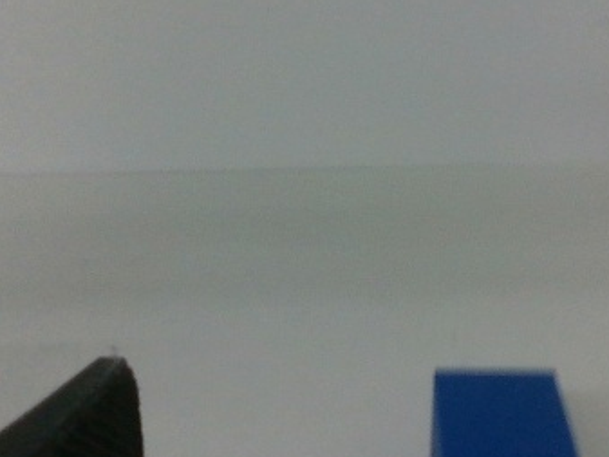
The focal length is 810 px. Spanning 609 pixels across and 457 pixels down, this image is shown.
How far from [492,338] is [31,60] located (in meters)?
0.398

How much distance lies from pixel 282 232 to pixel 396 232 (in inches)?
3.09

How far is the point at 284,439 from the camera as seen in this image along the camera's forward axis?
383 millimetres

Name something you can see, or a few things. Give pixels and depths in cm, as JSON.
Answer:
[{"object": "blue cube", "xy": [503, 447], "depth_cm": 29.8}]

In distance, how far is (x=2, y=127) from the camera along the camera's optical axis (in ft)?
2.113

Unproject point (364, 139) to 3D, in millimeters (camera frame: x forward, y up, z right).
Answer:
(637, 70, 47)

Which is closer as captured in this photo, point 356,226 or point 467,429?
point 467,429

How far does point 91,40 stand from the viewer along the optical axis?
1.995 ft

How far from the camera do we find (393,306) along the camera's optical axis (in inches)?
18.82

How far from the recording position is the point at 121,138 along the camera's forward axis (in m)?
0.644

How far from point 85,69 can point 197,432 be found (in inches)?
13.19

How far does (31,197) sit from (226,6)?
20.8cm

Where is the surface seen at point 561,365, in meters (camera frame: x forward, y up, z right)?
(0.422, -0.071, 0.133)

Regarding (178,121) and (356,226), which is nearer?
(356,226)

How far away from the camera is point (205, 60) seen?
612 millimetres

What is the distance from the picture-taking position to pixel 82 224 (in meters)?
0.588

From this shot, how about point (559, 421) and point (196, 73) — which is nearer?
point (559, 421)

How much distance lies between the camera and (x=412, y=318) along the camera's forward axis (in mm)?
465
